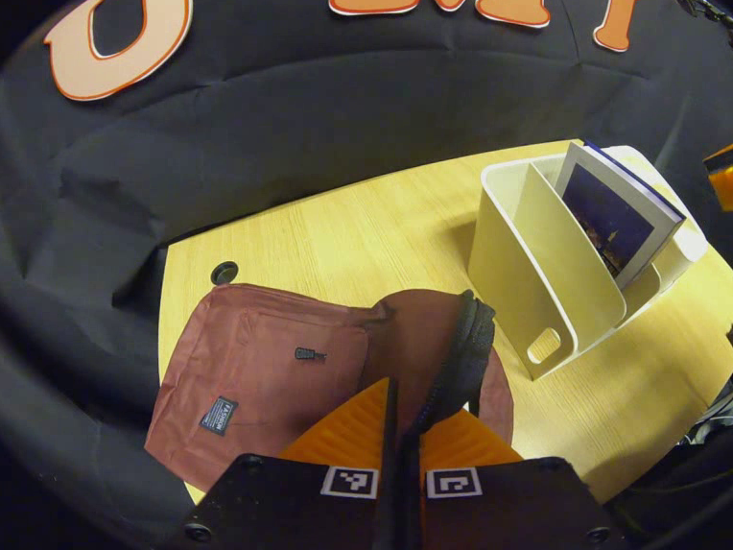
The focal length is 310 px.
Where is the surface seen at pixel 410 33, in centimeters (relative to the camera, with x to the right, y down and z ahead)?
(5.1, -38.5, 29.9)

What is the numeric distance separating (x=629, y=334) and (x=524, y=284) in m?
0.259

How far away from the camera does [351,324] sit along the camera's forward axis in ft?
1.149

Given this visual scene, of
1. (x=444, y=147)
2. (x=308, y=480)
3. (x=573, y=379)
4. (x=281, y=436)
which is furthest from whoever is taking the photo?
(x=444, y=147)

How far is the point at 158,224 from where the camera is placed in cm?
48.4

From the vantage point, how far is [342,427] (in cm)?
10.0

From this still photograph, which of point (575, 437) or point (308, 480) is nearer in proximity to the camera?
point (308, 480)

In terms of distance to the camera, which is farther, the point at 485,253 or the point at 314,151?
the point at 314,151

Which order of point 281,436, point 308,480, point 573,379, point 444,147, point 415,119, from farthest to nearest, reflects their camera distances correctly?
1. point 444,147
2. point 415,119
3. point 573,379
4. point 281,436
5. point 308,480

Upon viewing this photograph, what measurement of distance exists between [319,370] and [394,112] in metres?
0.444

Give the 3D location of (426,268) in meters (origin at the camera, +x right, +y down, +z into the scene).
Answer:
(0.091, -0.011, 0.461)

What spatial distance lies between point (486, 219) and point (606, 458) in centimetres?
41.1

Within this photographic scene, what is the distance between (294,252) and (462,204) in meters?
0.320

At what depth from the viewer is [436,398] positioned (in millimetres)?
110

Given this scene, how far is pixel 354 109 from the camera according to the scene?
0.411 m

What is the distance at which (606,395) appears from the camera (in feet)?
0.968

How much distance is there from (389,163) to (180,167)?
1.249 ft

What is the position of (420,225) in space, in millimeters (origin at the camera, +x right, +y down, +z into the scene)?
(93, -98, 515)

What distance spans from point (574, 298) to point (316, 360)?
1.071 feet

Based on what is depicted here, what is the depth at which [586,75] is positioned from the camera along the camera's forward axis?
38.7 cm

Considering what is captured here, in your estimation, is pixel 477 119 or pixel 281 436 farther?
pixel 477 119

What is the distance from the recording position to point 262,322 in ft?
1.140

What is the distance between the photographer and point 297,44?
0.283 m
